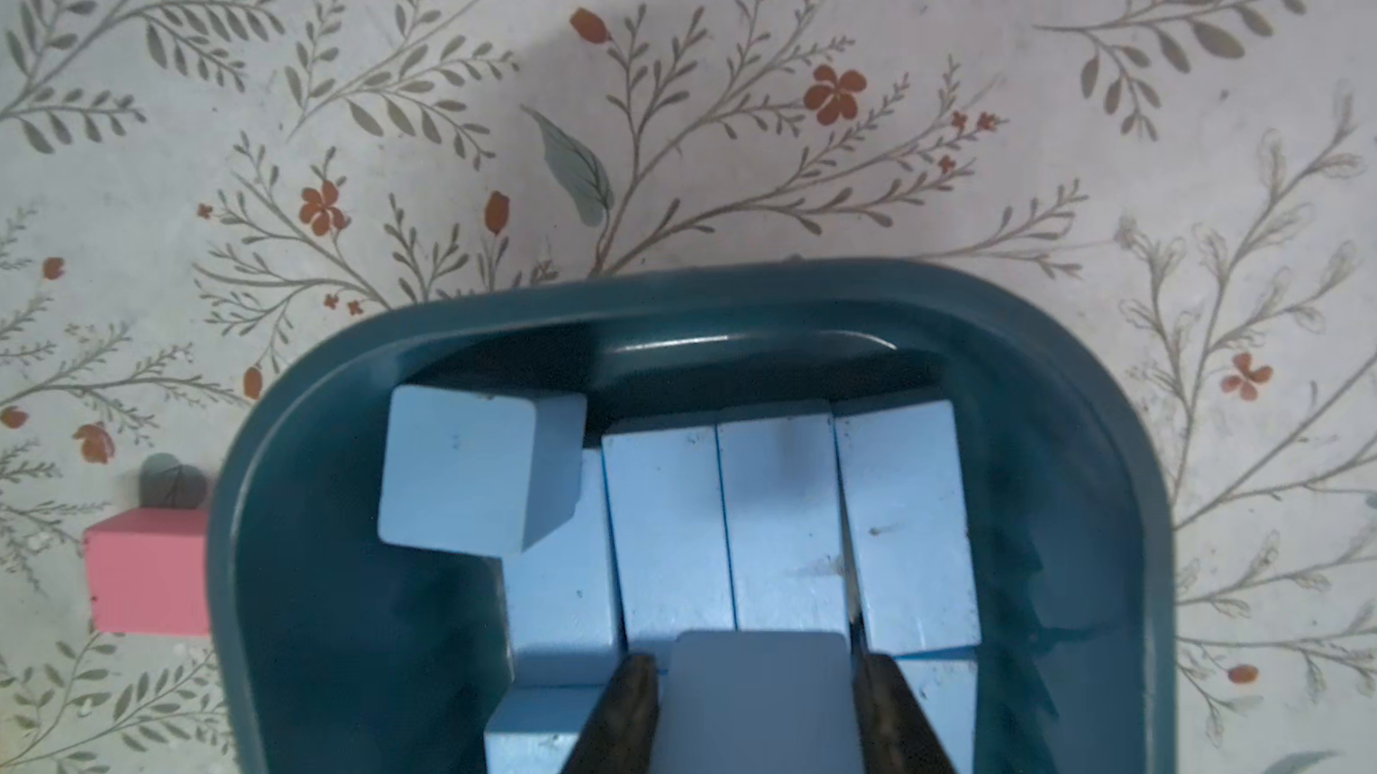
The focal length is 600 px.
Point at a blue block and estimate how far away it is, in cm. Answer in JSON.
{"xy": [898, 442], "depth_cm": 14.6}
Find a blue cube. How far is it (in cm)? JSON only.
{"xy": [484, 458], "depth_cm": 12.2}
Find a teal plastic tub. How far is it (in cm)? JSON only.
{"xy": [358, 631], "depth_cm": 13.0}
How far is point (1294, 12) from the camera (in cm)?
14.5
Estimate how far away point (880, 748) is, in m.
0.075
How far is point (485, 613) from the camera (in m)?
0.168
